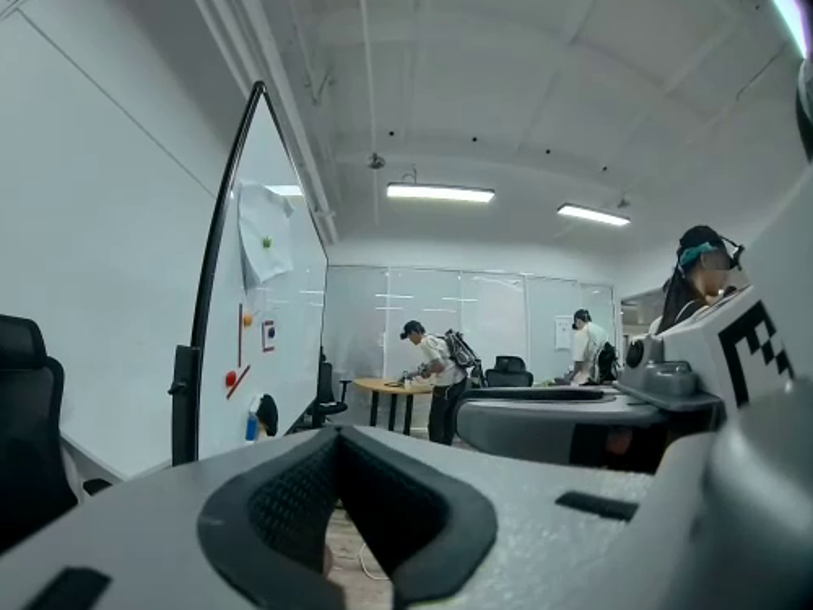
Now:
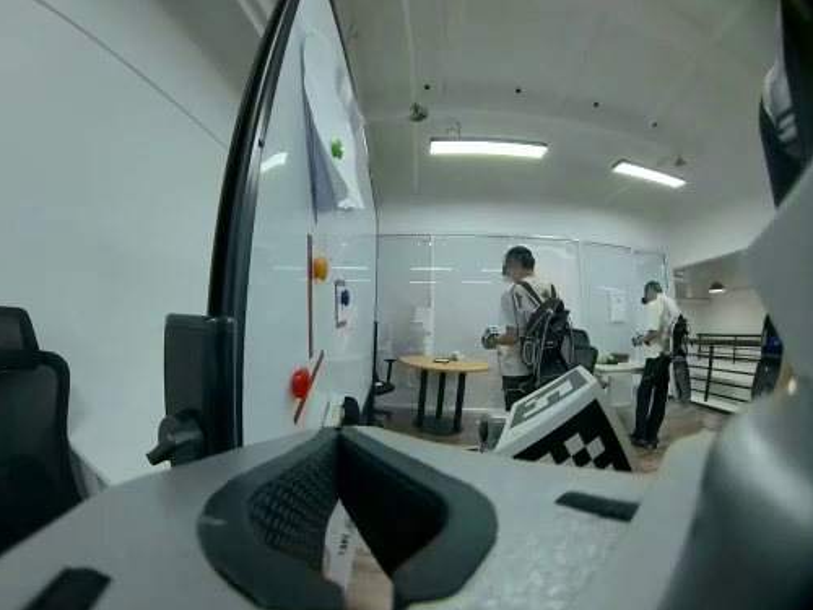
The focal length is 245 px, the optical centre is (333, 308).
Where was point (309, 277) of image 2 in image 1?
[239, 325]
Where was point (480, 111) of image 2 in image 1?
[438, 157]
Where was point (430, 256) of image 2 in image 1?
[386, 285]
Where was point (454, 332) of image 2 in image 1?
[404, 357]
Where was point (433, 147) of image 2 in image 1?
[390, 190]
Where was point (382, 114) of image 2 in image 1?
[350, 156]
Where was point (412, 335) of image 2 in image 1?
[366, 359]
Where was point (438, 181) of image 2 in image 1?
[395, 220]
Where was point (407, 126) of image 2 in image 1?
[368, 171]
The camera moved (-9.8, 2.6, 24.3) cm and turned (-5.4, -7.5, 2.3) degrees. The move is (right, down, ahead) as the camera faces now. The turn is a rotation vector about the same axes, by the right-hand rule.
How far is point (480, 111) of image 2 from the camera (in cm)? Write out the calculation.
Match in image 1: (438, 157)
Lens distortion: too large to triangulate
Depth by eye ≈ 230.5 cm
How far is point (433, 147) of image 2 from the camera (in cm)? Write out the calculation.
Match in image 1: (390, 190)
Lens distortion: too large to triangulate
Depth by eye ≈ 219.6 cm
